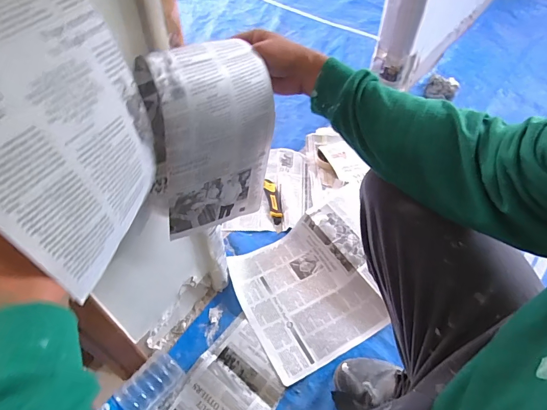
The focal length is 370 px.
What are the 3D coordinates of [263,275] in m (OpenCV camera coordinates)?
(-0.024, 0.170, 0.890)

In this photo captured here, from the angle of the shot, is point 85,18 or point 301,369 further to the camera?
point 301,369

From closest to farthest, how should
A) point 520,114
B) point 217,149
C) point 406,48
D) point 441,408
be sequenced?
point 441,408
point 217,149
point 406,48
point 520,114

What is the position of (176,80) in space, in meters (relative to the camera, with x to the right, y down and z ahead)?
(-0.100, -0.128, 0.379)

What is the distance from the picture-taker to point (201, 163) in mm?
473

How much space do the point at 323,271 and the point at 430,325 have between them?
46.1cm

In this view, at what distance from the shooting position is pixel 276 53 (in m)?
0.48

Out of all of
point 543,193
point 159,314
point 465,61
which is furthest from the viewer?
point 465,61

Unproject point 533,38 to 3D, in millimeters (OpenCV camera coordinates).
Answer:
(1097, -703, 1549)

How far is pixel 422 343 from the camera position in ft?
1.45

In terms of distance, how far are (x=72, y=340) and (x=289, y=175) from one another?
34.88 inches

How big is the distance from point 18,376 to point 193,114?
0.28 metres

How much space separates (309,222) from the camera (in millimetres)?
903

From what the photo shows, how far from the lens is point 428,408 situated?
0.37 m

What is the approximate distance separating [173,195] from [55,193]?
0.736 feet

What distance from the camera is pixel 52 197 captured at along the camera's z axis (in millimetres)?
268

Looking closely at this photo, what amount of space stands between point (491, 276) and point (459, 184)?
4.83 inches

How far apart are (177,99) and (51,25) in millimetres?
138

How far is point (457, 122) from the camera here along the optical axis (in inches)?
15.34

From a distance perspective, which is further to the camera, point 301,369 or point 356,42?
point 356,42

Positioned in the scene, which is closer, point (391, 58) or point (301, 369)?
point (301, 369)

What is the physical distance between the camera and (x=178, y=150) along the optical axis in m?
0.43

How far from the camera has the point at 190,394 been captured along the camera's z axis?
0.72 m
